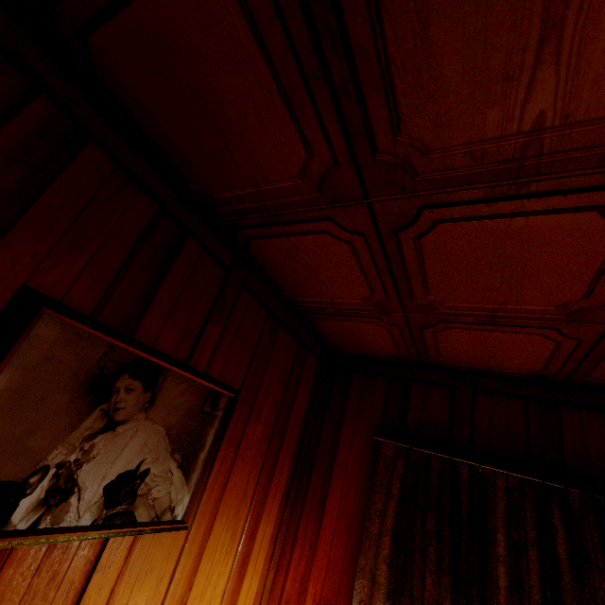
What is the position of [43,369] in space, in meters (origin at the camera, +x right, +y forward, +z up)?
(-0.76, 0.89, -0.20)

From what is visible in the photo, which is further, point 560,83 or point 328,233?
point 328,233

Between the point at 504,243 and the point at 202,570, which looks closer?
the point at 504,243

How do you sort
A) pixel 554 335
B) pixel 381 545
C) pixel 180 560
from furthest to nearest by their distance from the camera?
pixel 381 545 → pixel 554 335 → pixel 180 560

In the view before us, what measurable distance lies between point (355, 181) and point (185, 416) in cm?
119

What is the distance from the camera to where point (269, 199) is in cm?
119

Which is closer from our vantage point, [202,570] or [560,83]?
[560,83]

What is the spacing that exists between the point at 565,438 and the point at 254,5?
247 cm

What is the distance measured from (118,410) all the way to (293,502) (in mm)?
1678

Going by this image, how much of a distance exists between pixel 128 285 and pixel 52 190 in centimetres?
36

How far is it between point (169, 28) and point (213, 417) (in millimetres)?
1445

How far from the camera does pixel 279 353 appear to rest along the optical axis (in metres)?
1.99

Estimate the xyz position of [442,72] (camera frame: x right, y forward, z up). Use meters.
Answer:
(0.31, 0.67, 0.51)

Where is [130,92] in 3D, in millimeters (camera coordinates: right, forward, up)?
(-532, 938, 652)

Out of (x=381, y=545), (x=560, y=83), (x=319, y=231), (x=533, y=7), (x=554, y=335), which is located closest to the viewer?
(x=533, y=7)

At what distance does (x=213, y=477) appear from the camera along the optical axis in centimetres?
151

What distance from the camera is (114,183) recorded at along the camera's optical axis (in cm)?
105

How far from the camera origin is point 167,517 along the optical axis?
128 centimetres

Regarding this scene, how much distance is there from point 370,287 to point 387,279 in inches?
5.0

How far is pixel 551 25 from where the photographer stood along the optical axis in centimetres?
56

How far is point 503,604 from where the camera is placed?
1.49 meters

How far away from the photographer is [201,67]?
81 centimetres

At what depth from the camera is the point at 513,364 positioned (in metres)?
1.86
